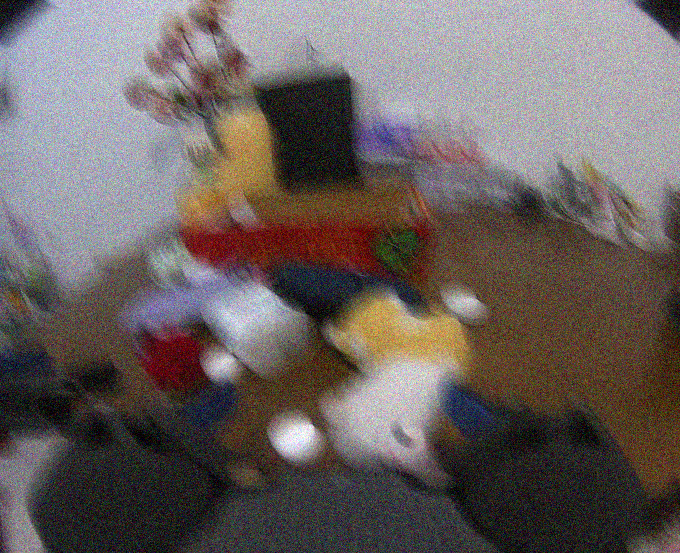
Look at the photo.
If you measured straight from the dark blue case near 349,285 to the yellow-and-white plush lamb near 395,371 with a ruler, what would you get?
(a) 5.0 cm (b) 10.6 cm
b
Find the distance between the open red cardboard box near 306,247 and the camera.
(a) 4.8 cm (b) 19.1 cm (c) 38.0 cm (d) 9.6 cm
c
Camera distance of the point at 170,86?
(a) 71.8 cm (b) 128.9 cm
a
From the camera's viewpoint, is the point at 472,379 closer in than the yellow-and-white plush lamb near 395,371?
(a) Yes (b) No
b
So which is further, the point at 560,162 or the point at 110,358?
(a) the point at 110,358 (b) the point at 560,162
b
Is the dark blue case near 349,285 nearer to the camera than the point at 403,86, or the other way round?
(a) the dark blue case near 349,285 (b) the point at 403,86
a
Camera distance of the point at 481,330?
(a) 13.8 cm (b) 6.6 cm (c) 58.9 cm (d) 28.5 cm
d
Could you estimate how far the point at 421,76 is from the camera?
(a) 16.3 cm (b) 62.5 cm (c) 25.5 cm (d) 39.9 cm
b
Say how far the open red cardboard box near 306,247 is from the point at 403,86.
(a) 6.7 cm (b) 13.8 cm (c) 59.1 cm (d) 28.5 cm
c
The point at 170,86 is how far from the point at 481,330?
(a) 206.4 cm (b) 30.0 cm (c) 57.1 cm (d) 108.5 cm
d
